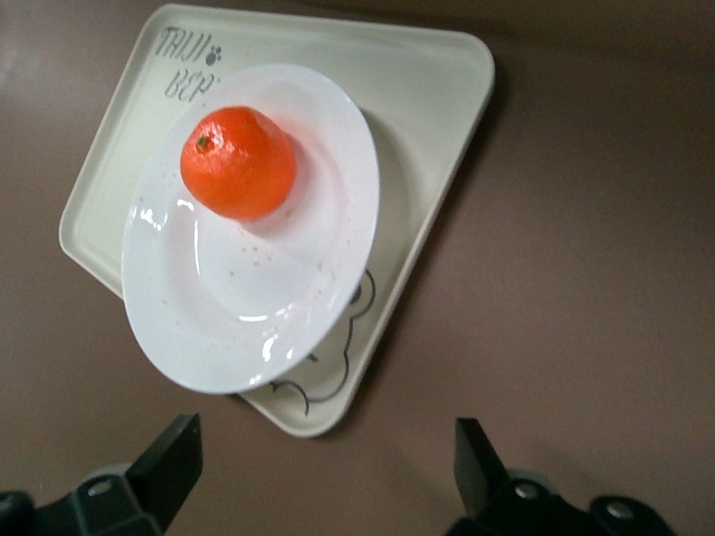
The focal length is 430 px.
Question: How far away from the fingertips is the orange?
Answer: I estimate 0.167 m.

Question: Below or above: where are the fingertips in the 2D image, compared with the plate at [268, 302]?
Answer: In the 2D image, the fingertips are below the plate at [268, 302].

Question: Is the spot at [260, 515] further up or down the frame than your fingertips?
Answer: The spot at [260, 515] is further down in the frame.

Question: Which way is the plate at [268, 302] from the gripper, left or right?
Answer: Looks like left.

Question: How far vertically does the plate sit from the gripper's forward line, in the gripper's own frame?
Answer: I'd say 0.023 m up.

